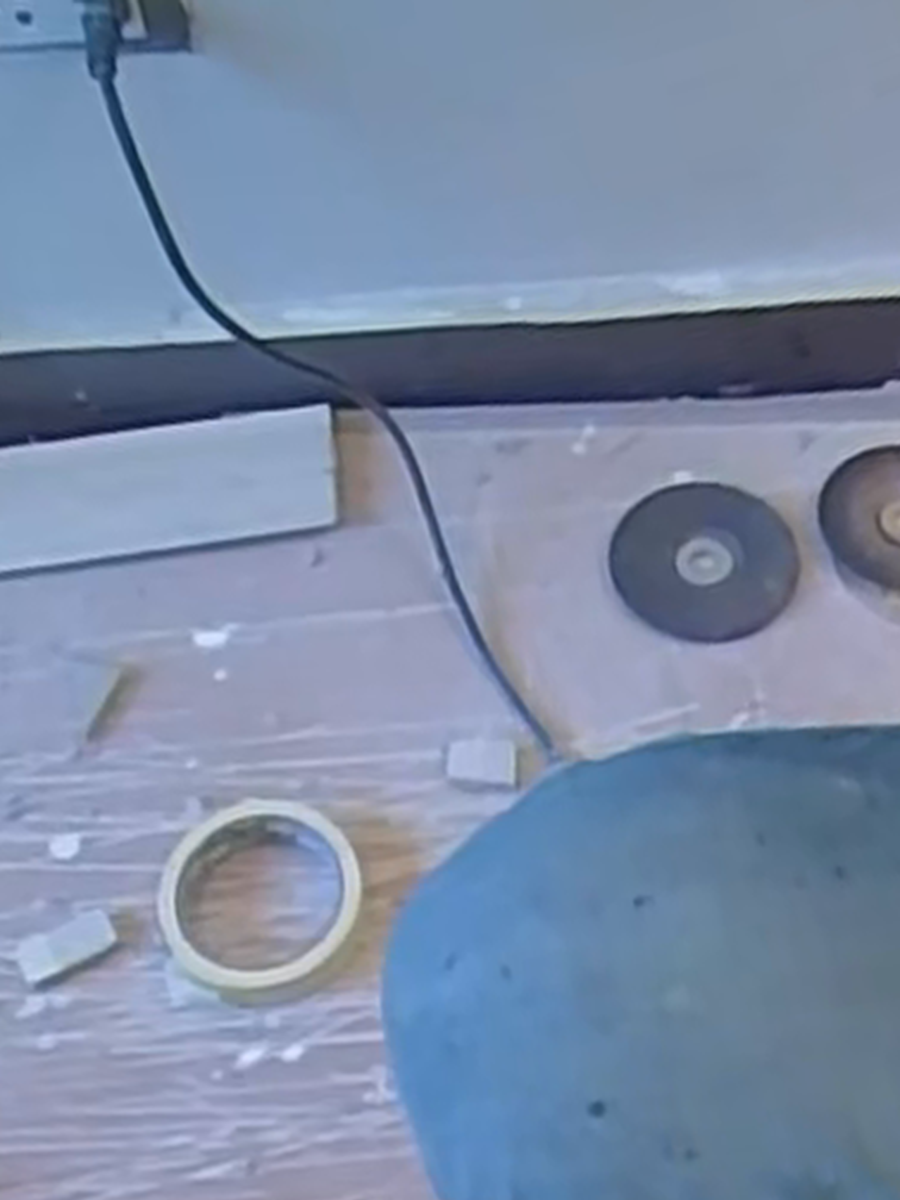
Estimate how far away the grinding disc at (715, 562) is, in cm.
93.5
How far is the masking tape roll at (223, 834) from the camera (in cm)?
82.3
